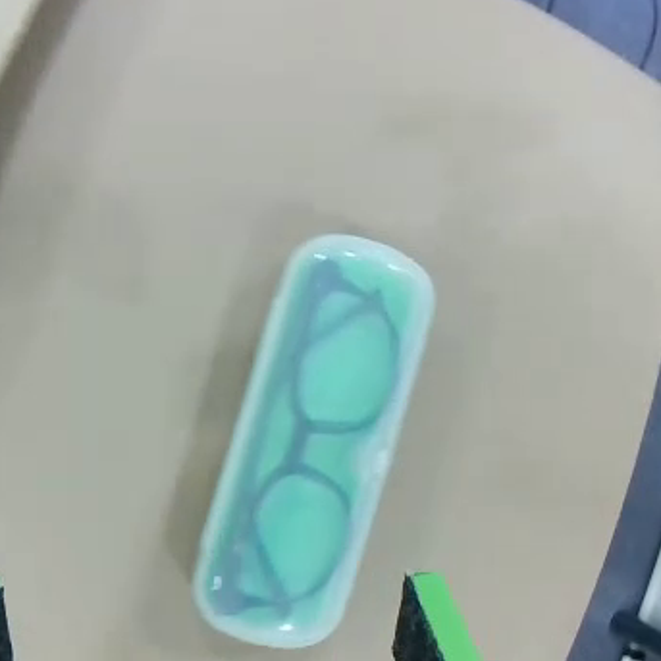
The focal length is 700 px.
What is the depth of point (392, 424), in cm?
26.9
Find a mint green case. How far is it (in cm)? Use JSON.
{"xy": [343, 336], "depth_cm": 26.4}
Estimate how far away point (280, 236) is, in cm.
28.3
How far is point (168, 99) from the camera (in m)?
0.273
